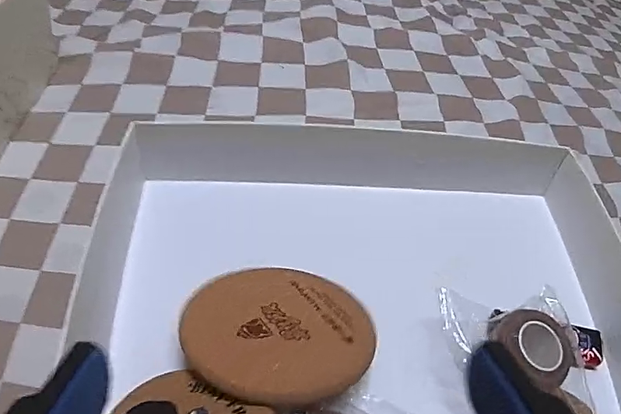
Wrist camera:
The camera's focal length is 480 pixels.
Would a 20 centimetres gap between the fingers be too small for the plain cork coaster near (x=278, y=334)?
no
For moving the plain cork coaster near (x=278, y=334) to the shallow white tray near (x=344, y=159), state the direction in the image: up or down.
up
